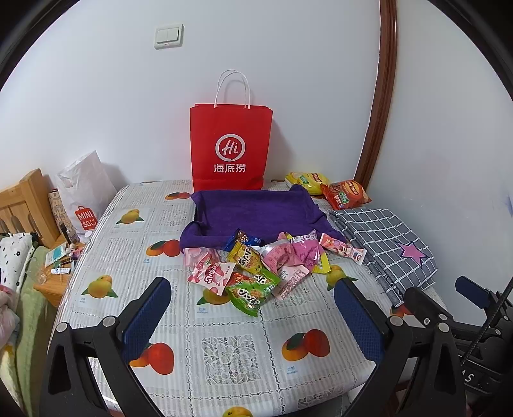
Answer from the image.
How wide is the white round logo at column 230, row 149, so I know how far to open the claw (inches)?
About 3.3 inches across.

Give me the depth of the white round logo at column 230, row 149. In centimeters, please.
Roughly 53.5 centimeters from the viewpoint.

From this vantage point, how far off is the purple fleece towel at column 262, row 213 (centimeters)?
The camera is 54.5 centimeters from the purple fleece towel at column 262, row 213.

